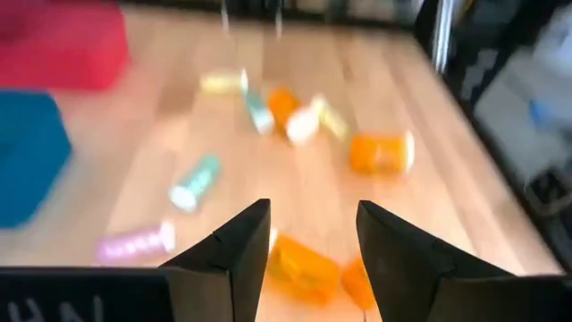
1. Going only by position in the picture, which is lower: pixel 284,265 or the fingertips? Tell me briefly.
In the picture, pixel 284,265 appears lower than the fingertips.
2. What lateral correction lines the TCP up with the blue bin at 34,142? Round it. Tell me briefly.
Should be 10 in left.
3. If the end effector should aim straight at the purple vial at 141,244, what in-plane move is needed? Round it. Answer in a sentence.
The move is 6 in left and 4 in down.
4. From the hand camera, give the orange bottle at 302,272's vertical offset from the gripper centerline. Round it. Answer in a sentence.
Jog 4 in down.
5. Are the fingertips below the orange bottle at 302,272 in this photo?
No.
